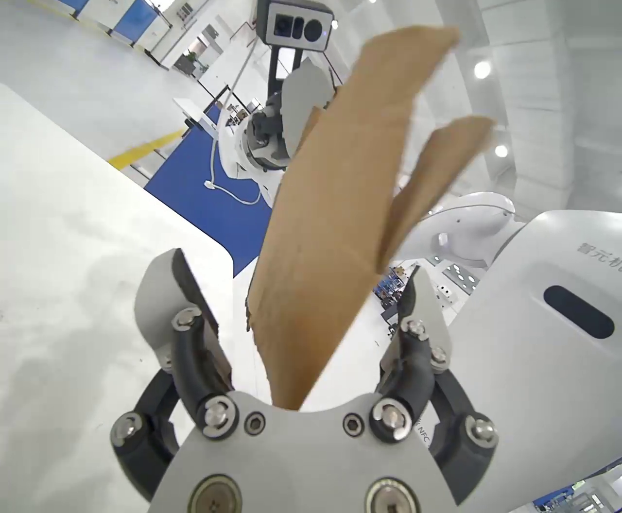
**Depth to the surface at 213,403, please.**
0.061 metres

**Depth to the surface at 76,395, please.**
0.202 metres

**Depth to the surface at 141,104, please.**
2.896 metres

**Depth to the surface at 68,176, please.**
0.361 metres

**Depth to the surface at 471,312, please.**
0.323 metres

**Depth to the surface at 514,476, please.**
0.225 metres

